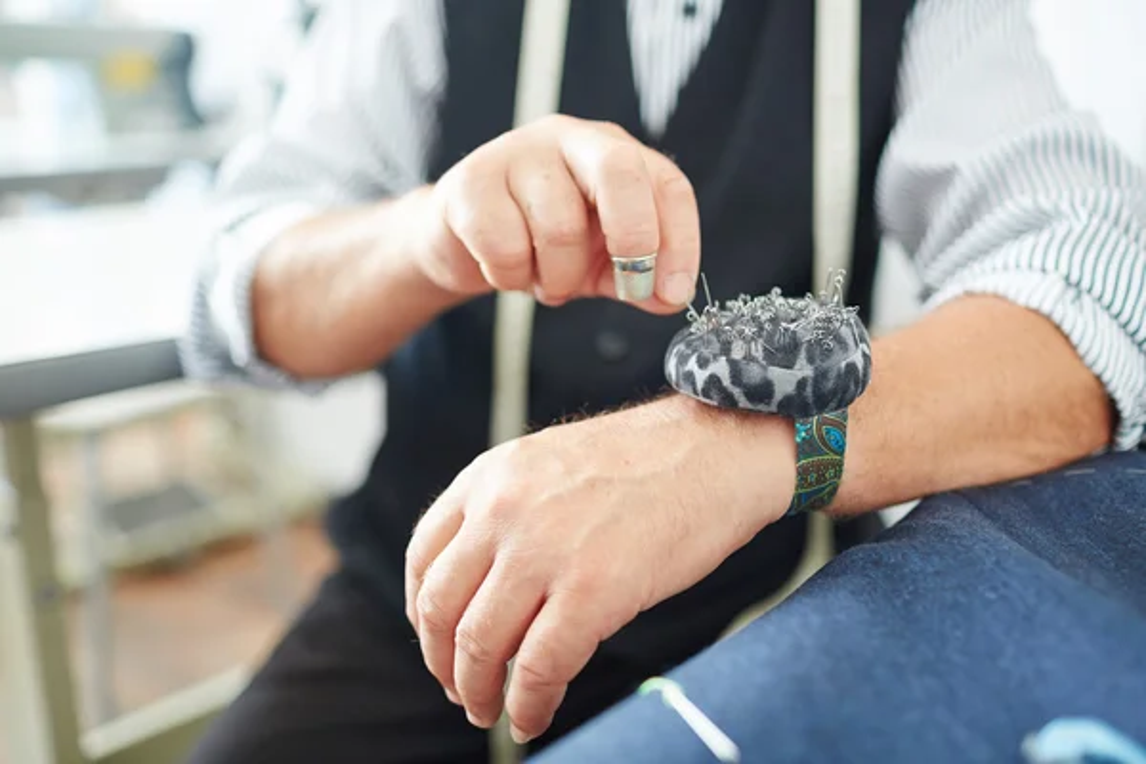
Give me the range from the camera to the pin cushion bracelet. Approx. 58.5 centimeters
